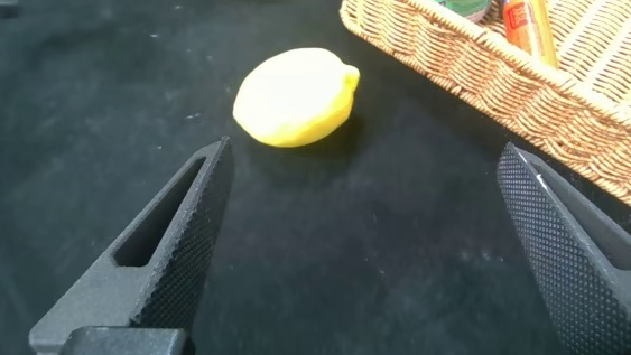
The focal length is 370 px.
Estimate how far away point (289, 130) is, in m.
0.240
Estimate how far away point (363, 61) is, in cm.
30.0
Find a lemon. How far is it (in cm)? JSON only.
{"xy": [294, 96], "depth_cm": 23.9}
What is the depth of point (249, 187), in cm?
26.7
